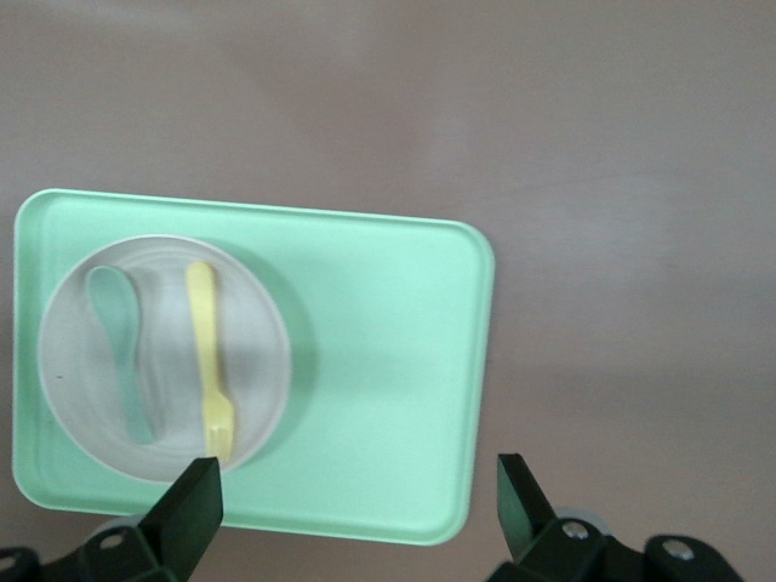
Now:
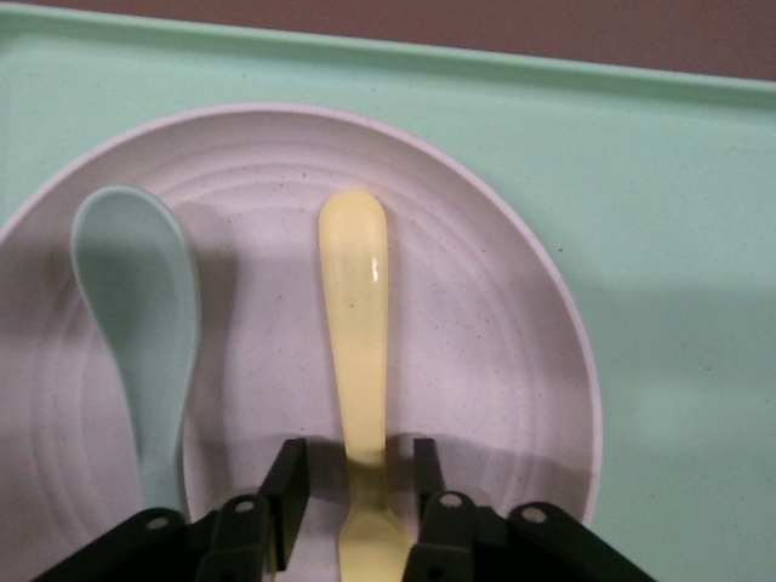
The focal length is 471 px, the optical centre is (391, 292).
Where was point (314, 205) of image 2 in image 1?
[184, 266]
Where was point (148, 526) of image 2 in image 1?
on the gripper
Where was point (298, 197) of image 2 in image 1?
[178, 263]
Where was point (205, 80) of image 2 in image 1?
[137, 213]
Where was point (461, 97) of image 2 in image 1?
[245, 218]
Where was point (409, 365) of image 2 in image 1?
[228, 333]
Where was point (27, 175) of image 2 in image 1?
[64, 255]
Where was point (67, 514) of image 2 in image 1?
[89, 398]
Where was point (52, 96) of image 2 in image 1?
[73, 221]
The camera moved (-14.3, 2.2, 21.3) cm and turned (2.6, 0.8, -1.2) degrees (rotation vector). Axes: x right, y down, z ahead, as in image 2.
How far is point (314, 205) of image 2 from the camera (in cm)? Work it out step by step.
Same point in image 1: (184, 266)
Lens distortion: small
Without the rotation = (184, 266) rotated by (-2.6, -0.8, 1.2) degrees = (177, 283)
Disparity in x = 177 − 314 = -137 px
Pixels from centre = 177 − 391 = -214 px
Depth = (focal length × move right − pixels from centre × move ahead) ÷ disparity = (471 × (-14.3) − (-214) × 21.3) ÷ (-137) = (-6735.3 − (-4558.2)) ÷ (-137) = -2177.1 ÷ (-137) = 15.9 cm
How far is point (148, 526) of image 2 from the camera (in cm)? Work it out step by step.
Same point in image 1: it moves with the camera, so can't triangulate
Depth ≈ 10.6 cm
